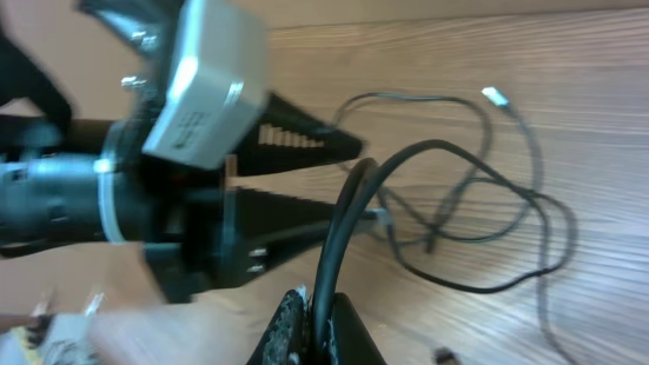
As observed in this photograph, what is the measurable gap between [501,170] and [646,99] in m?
0.165

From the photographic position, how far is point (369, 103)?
24.53 inches

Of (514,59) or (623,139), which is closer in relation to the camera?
(623,139)

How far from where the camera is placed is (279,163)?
22.0 centimetres

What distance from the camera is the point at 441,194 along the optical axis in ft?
1.685

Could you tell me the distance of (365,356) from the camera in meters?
0.064

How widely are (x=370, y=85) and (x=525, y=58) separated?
233mm

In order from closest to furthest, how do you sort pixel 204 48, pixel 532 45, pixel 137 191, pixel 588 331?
pixel 204 48
pixel 137 191
pixel 588 331
pixel 532 45

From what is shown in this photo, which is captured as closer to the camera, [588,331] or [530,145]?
[588,331]

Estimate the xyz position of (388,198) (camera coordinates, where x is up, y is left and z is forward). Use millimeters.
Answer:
(-23, -93, 557)

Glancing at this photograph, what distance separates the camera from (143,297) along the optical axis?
82.5 cm

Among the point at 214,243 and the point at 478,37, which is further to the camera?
the point at 478,37

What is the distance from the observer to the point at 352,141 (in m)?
0.209

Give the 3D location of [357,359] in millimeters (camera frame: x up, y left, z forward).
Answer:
(-29, -5, 63)

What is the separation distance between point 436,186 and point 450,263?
103 mm

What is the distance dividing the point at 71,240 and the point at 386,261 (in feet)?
1.393

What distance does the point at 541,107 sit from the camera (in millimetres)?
470

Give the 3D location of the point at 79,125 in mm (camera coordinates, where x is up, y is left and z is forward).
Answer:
(25, 107, 166)

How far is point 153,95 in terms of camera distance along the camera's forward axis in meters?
0.109

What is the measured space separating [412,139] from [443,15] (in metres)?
0.203

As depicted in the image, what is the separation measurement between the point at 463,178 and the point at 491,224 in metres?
0.070

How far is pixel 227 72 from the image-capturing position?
10.4 cm

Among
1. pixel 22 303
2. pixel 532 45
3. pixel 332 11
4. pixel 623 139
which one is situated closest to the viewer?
pixel 623 139
